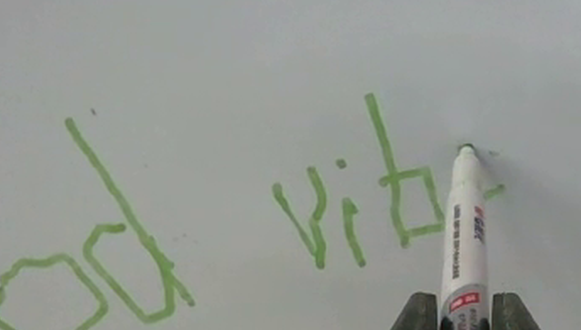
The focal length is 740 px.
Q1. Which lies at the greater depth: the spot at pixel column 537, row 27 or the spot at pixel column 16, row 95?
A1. The spot at pixel column 16, row 95

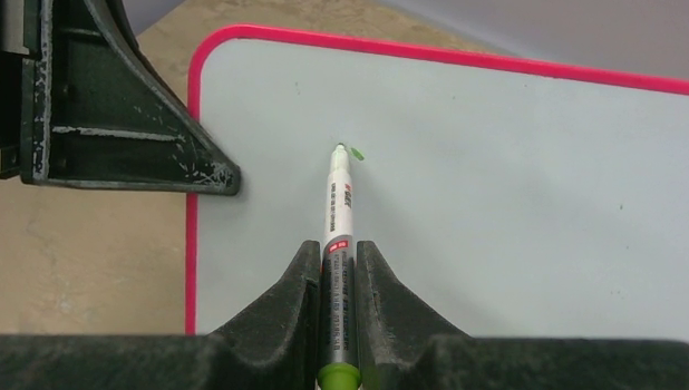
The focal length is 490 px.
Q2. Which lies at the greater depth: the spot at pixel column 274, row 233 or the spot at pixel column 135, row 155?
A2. The spot at pixel column 274, row 233

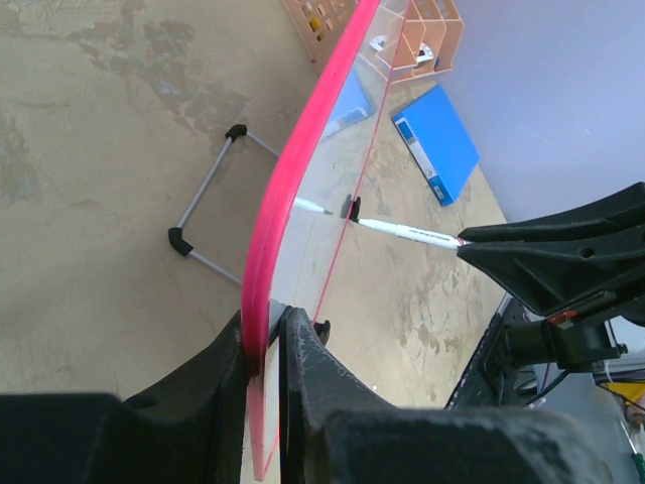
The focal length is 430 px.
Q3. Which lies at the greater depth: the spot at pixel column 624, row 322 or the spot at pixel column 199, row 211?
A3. The spot at pixel column 624, row 322

